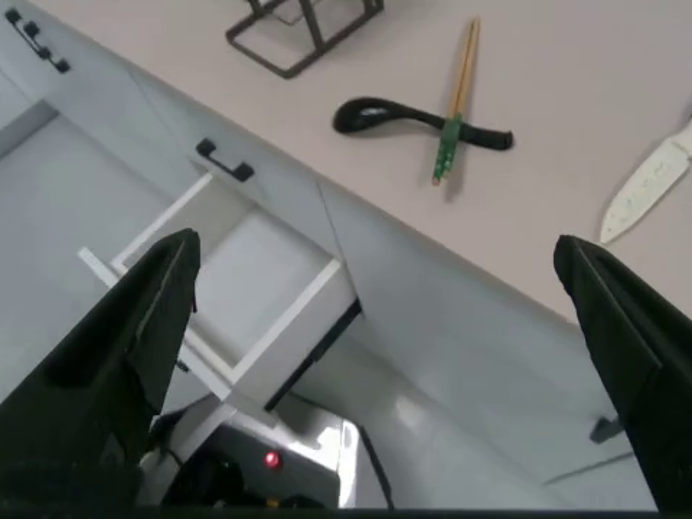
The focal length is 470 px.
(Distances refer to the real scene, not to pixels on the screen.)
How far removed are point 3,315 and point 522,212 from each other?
1588 mm

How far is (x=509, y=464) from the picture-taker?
101.2 cm

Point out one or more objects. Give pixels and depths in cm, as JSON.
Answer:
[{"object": "spoon", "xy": [391, 116], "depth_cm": 43.3}]

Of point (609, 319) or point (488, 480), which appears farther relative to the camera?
point (488, 480)

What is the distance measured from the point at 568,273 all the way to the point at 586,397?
43.5 centimetres

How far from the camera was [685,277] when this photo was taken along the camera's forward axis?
1.137 feet

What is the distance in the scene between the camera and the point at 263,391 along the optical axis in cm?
73.2

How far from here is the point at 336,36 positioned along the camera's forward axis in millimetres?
513

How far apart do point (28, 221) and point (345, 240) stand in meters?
1.446

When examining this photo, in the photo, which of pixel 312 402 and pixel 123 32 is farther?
pixel 312 402

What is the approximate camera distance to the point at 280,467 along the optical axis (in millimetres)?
866

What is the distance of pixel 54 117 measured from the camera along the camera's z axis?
1761 mm

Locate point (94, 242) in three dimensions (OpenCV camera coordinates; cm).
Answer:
(-78.3, -5.2, 146.6)

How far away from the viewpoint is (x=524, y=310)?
0.415 m

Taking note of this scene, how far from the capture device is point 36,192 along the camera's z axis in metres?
1.615

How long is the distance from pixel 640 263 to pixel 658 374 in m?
0.321

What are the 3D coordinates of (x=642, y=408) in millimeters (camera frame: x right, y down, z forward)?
(55, 28, 88)

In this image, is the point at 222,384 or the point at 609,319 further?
the point at 222,384
